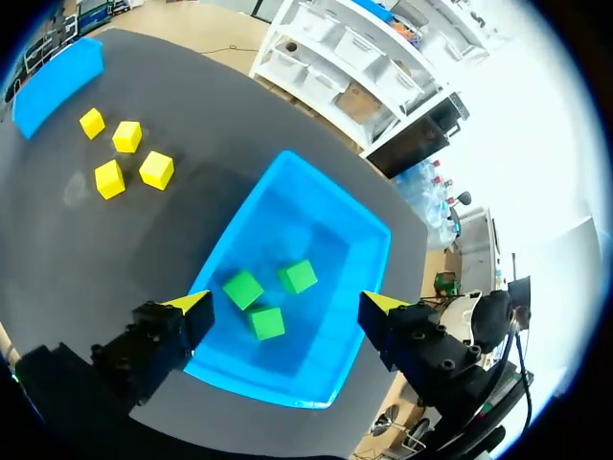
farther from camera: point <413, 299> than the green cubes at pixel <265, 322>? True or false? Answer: true
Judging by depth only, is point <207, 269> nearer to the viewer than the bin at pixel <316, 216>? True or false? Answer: true
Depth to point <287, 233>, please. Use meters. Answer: Looks like 0.252 meters.
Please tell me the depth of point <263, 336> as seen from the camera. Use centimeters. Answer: 17.1 centimeters, roughly.
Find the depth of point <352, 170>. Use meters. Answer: Somewhere near 0.351 meters.
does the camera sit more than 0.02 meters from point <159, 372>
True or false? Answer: true
